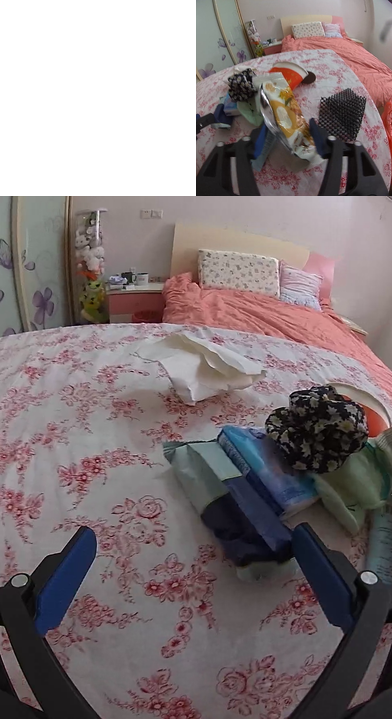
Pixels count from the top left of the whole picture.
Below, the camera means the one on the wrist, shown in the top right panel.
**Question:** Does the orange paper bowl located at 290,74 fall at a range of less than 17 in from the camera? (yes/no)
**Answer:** yes

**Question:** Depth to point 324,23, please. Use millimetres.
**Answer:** 1485

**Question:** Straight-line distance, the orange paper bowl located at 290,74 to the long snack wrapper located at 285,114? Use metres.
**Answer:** 0.096

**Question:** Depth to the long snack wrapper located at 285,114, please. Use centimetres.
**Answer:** 10.8

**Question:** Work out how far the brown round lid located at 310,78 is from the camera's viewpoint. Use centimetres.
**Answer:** 20.4

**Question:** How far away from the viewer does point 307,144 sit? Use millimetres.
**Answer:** 99

